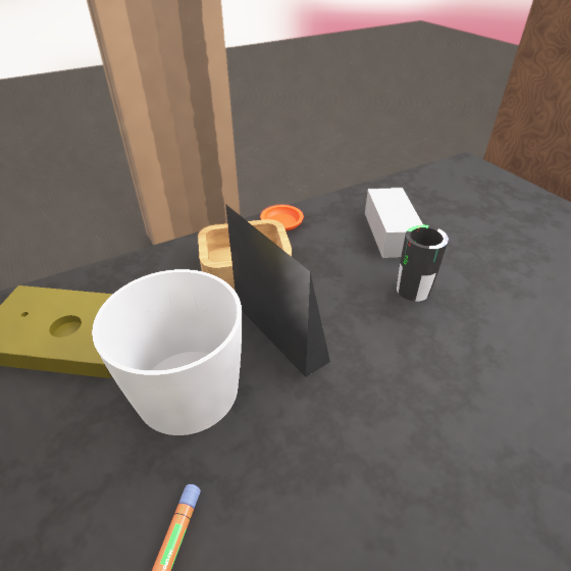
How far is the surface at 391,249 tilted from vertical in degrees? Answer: 0
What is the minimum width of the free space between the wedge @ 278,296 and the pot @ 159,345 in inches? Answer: 1.4
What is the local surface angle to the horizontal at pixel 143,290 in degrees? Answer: 87
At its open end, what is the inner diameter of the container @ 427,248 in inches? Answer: 1.2
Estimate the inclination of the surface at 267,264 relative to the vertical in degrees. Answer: 0
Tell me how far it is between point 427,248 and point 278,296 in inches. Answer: 5.8
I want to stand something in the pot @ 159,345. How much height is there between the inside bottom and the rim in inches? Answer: 3.3
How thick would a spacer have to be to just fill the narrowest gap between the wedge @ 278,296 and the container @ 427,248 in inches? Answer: 4.4
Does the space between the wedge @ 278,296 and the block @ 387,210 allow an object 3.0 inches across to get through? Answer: Yes.
